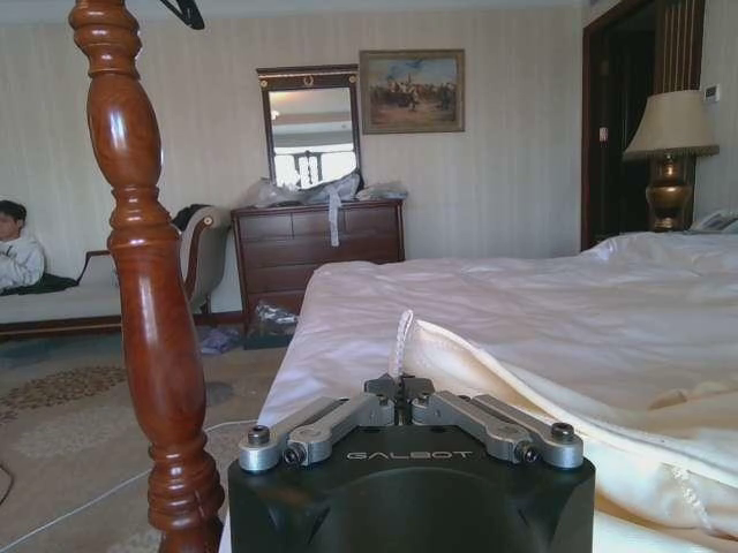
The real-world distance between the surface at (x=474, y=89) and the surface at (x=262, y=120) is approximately 1668 mm.
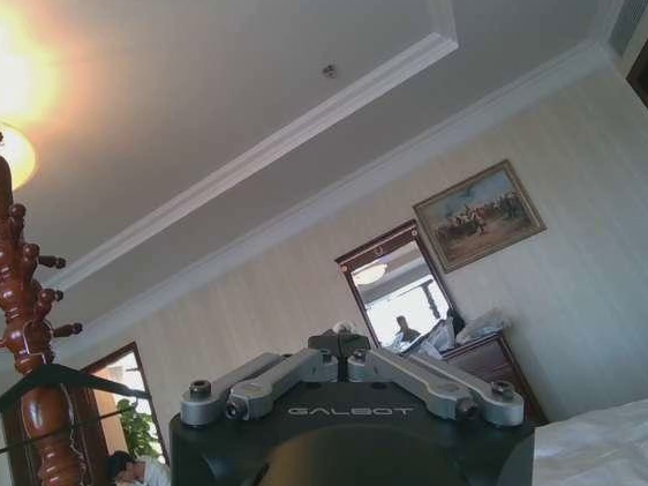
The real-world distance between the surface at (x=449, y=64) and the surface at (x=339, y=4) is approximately 1008 mm.
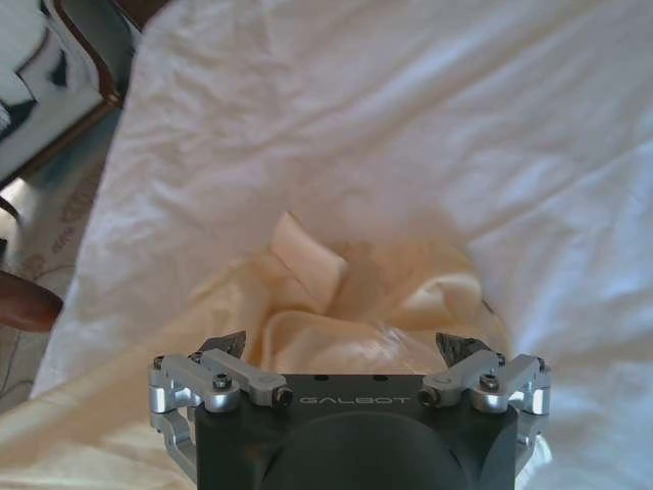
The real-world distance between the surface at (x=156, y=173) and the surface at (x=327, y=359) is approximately 573 mm.
